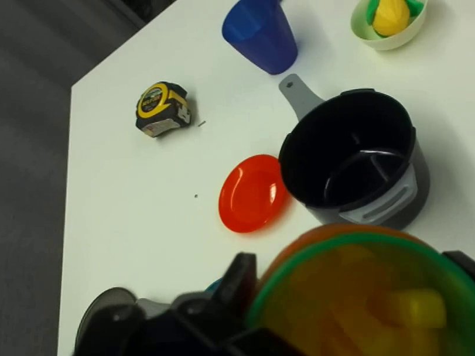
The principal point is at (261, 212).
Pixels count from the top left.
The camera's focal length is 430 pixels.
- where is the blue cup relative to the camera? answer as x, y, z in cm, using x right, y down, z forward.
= (-0.4, -20.8, 50.1)
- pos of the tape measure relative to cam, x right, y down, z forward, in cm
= (-13.7, -13.8, 61.0)
